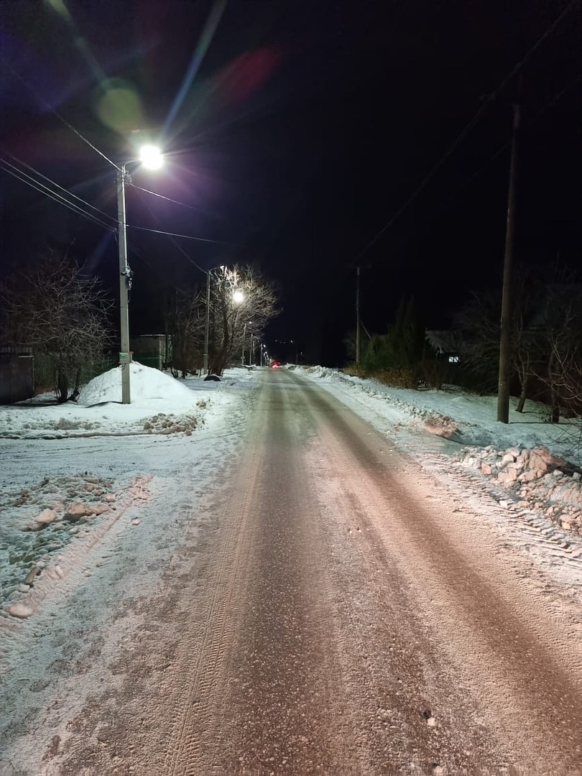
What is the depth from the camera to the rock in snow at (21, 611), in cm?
321.4
